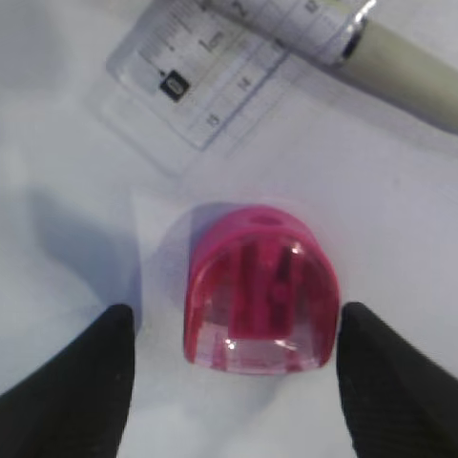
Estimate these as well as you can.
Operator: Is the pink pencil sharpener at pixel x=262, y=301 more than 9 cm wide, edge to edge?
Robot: No.
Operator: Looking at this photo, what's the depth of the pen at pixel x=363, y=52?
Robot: About 9.8 cm from the camera.
